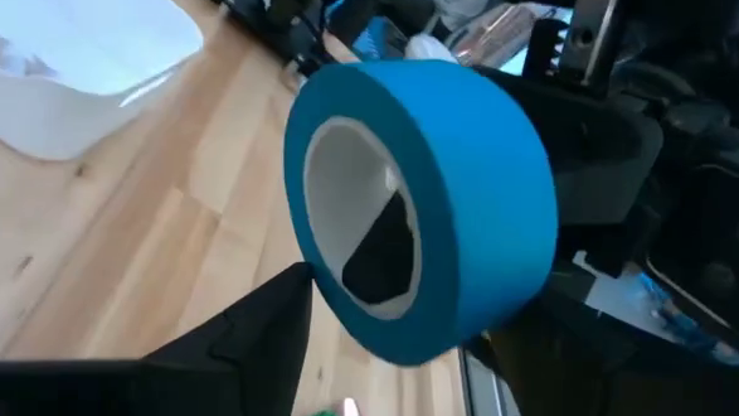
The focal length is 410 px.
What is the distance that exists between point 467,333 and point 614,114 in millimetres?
70

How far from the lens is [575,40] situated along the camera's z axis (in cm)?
11.6

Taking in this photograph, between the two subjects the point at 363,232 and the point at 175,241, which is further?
the point at 175,241

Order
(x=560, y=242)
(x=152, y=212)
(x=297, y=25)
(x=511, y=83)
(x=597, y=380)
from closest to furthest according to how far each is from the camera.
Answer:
1. (x=597, y=380)
2. (x=511, y=83)
3. (x=560, y=242)
4. (x=152, y=212)
5. (x=297, y=25)

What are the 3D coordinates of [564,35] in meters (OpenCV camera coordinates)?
(0.058, -0.051, 0.120)

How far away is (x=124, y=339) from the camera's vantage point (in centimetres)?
24.3

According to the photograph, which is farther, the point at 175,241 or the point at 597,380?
the point at 175,241

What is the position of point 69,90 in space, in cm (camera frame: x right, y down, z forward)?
(-16.1, -6.3, 21.4)

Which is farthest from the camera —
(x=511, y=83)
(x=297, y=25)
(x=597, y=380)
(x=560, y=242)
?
(x=297, y=25)

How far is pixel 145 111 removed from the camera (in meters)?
0.342

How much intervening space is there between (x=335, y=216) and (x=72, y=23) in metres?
0.351

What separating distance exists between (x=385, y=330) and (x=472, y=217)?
36 mm

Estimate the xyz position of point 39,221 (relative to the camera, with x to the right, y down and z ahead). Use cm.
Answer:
(-20.2, 0.8, 24.3)

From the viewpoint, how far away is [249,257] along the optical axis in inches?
13.48

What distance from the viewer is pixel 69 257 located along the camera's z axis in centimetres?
24.4

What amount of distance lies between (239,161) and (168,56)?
0.367 ft

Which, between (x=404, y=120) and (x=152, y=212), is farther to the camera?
(x=152, y=212)

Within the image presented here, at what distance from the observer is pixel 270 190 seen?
1.316 feet

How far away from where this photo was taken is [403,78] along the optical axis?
0.230 ft

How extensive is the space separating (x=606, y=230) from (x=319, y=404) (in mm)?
259

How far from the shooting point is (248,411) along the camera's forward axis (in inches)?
2.43

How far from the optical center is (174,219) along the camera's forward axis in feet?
1.016

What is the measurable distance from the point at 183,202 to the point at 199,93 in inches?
5.31
